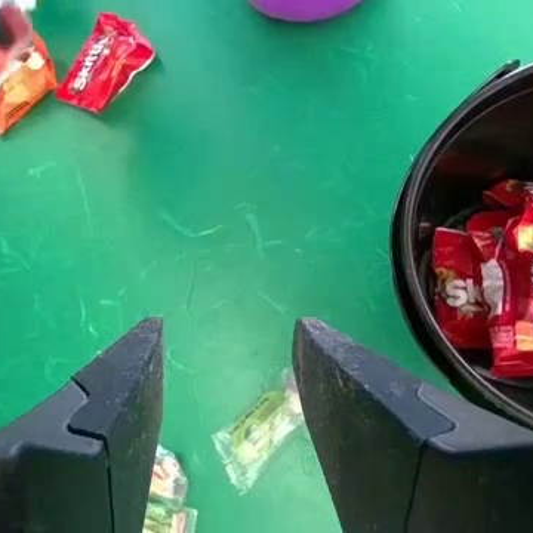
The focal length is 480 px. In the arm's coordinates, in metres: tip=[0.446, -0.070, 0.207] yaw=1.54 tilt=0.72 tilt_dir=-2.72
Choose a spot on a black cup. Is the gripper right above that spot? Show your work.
Black cup: pixel (532, 126)
Going straight down, the gripper lands at: (333, 379)
Error right in the picture: about 0.102 m
Error up in the picture: about 0.106 m
Picture right, in the arm's axes = (cos(yaw), sin(yaw)) = (cos(1.54), sin(1.54)) = (0.031, 1.000)
Picture up, in the arm's axes = (-sin(yaw), cos(yaw)) = (-1.000, 0.031)
Move = error right * picture right + error up * picture up = 0.102 * (0.031, 1.000) + 0.106 * (-1.000, 0.031) = (-0.103, 0.105) m
Goal = tip + move = (0.446, -0.070) + (-0.103, 0.105) = (0.343, 0.035) m
Length of the move = sqrt((-0.103)^2 + 0.105^2) = 0.147 m
Lined up (within 0.02 m)? 0.147 >= 0.02, so no
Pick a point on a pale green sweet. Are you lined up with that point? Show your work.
Pale green sweet: pixel (261, 428)
Going straight down, the gripper lands at: (333, 379)
Error right in the picture: about -0.044 m
Error up in the picture: about -0.028 m
Picture right, in the arm's axes = (cos(yaw), sin(yaw)) = (cos(1.54), sin(1.54)) = (0.031, 1.000)
Picture up, in the arm's axes = (-sin(yaw), cos(yaw)) = (-1.000, 0.031)
Move = error right * picture right + error up * picture up = -0.044 * (0.031, 1.000) + (-0.028) * (-1.000, 0.031) = (0.027, -0.045) m
Goal = tip + move = (0.446, -0.070) + (0.027, -0.045) = (0.473, -0.115) m
Length of the move = sqrt(0.027^2 + (-0.045)^2) = 0.052 m
Lined up (within 0.02 m)? 0.052 >= 0.02, so no
